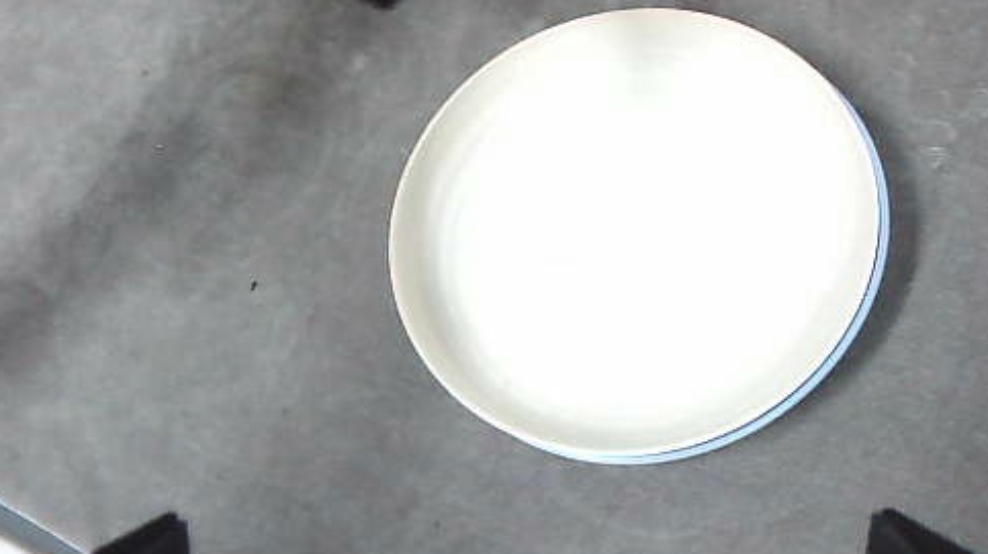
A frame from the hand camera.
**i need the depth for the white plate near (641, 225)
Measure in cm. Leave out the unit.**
40.8

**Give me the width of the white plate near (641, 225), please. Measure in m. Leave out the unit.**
0.201

